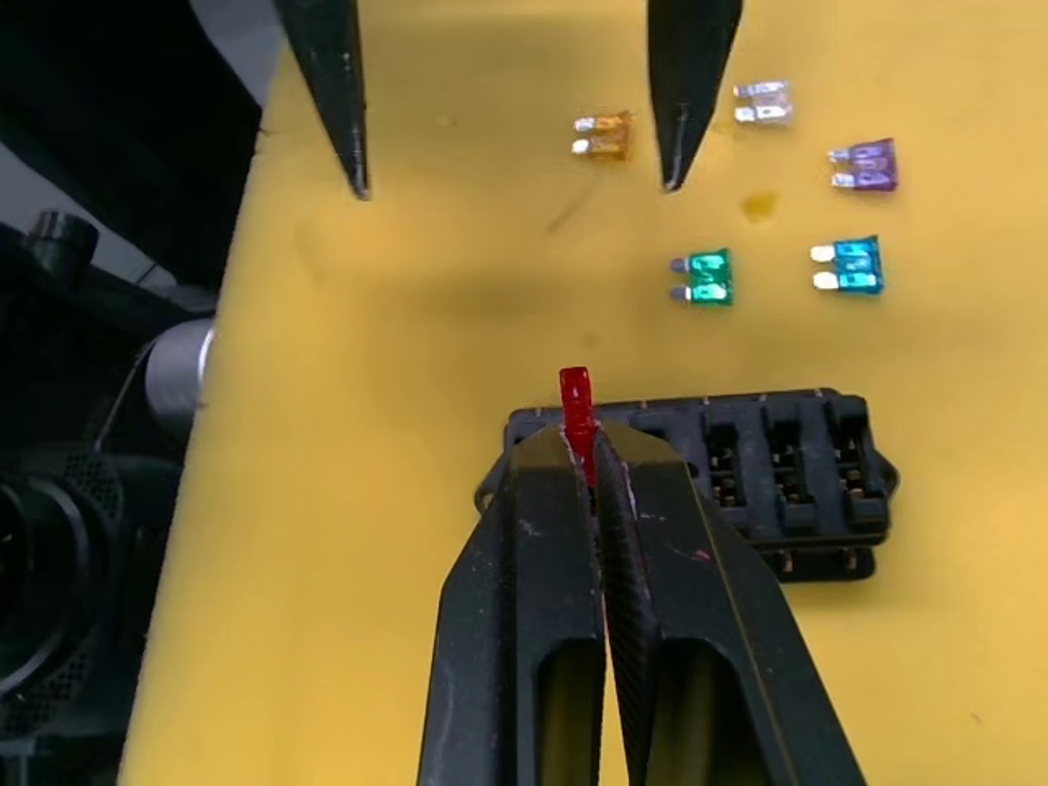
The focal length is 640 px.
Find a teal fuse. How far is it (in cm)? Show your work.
Position in the image: (850, 264)
Edges: (816, 271), (879, 264)
Size in the image = sqrt((879 - 816)^2 + (271 - 264)^2) = 63 px
Real size ≈ 1.8 cm
Depth = focal length * real size / size in the image = 640 * 1.8 / 63 = 18.3 cm
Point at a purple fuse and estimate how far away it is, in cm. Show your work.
Position in the image: (870, 161)
Edges: (832, 165), (896, 165)
Size in the image = 896 - 832 = 64 px
Real size ≈ 1.9 cm
Depth = focal length * real size / size in the image = 640 * 1.9 / 64 = 19.0 cm
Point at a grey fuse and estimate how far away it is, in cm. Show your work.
Position in the image: (763, 102)
Edges: (736, 102), (791, 102)
Size in the image = 791 - 736 = 55 px
Real size ≈ 1.9 cm
Depth = focal length * real size / size in the image = 640 * 1.9 / 55 = 22.1 cm
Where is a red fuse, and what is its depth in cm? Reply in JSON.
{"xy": [577, 405], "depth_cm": 10.1}
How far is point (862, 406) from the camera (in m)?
0.151
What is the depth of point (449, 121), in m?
0.237
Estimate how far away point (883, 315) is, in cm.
19.5
